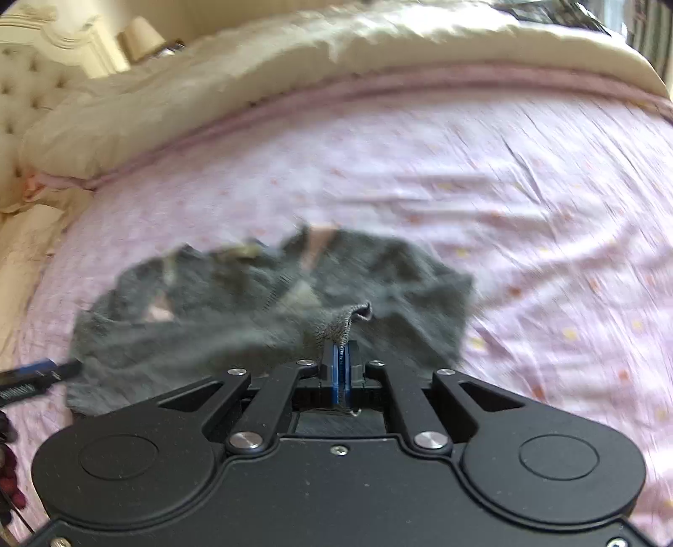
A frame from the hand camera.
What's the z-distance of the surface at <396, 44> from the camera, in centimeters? 43.4cm
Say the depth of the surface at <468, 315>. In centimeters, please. 23.3cm
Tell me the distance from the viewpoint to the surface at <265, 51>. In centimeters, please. 51.1cm
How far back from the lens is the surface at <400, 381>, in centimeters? 8.7cm
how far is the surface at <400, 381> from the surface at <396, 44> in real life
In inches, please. 22.1in
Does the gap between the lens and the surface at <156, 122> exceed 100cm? no
